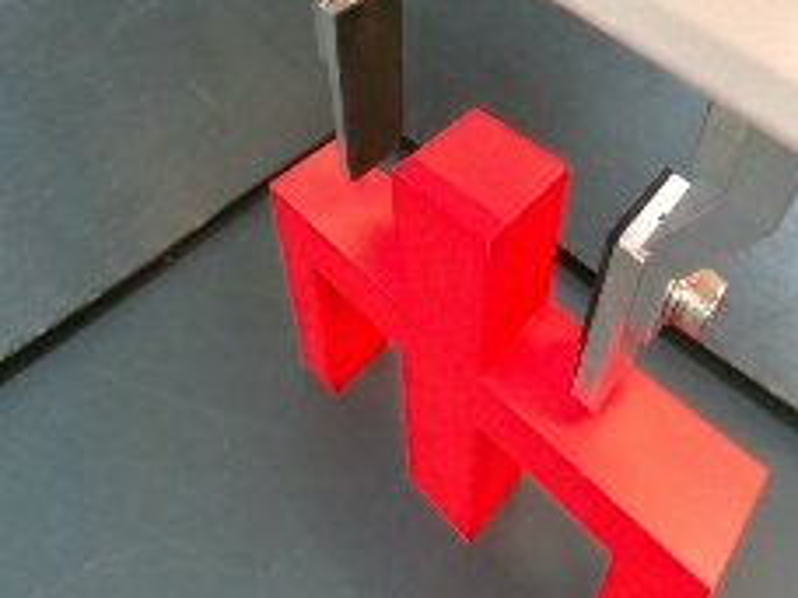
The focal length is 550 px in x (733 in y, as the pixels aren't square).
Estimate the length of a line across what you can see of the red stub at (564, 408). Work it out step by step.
Physical size ≈ 15.3 cm
Opposite edges: (330, 147), (717, 580)
Apparent size = √((717 - 330)² + (580 - 147)²) = 581 px
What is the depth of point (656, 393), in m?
0.139
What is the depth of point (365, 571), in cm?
18.5
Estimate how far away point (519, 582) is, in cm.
18.4
